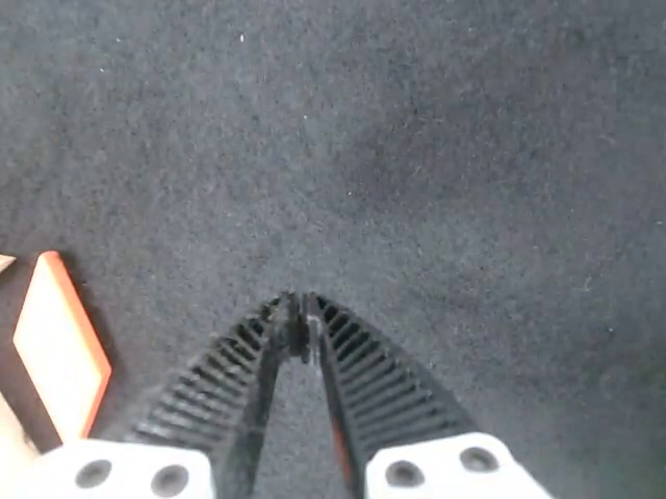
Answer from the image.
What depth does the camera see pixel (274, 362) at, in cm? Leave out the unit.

11.1

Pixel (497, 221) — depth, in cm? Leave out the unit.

15.4

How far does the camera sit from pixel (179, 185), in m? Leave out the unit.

0.162

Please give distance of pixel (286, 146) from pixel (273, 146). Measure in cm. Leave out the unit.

0.5

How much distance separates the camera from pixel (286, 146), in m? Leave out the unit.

0.156

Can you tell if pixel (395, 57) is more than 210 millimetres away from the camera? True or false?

false

